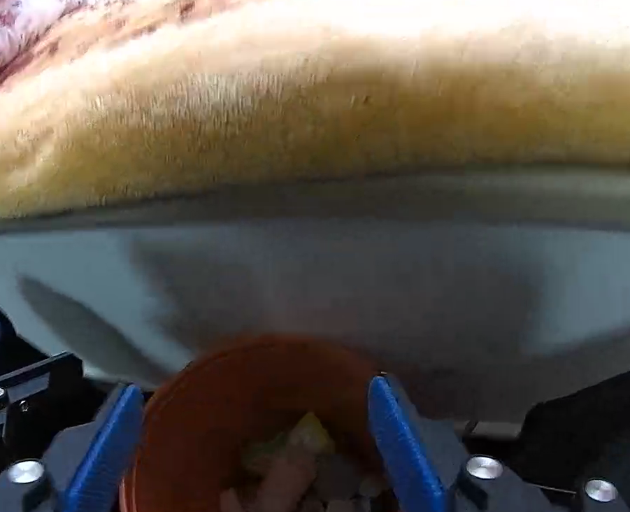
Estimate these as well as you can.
[INFO] depth of the spot at pixel (366,59): 16.3 cm.
[INFO] farthest of the spot at pixel (605,108) and the spot at pixel (251,361): The spot at pixel (251,361).
[INFO] the spot at pixel (335,443) camera depth: 44.8 cm.
[INFO] estimated depth of the spot at pixel (384,112): 16.5 cm.
